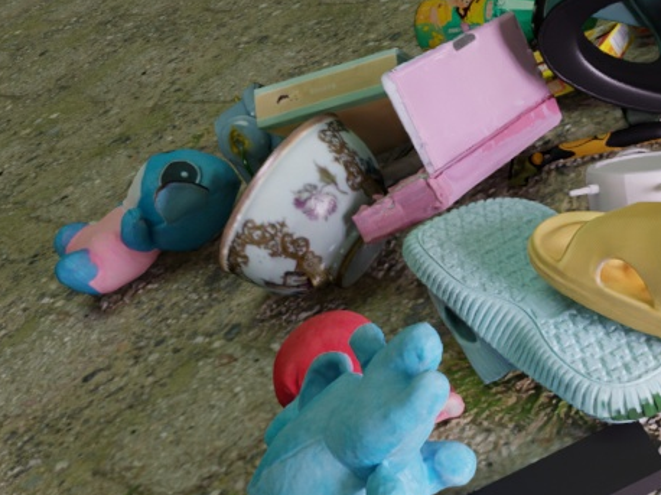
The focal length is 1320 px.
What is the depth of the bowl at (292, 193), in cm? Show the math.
Endpoints: (302, 123), (302, 292)
Actual size ≈ 14.0 cm
Size in the image = 292 − 123 = 169 px
Distance from the camera = focal length × actual size / size in the image = 1320 × 14.0 / 169 = 109.3 cm
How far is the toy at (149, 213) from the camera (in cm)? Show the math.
Endpoints: (67, 287), (225, 160)
Actual size ≈ 19.3 cm
Size in the image = √((225 − 67)² + (287 − 160)²) = 203 px
Distance from the camera = focal length × actual size / size in the image = 1320 × 19.3 / 203 = 125.5 cm
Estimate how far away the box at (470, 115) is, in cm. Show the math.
Endpoints: (353, 219), (562, 118)
Actual size ≈ 19.2 cm
Size in the image = √((562 − 353)² + (219 − 118)²) = 232 px
Distance from the camera = focal length × actual size / size in the image = 1320 × 19.2 / 232 = 109.2 cm
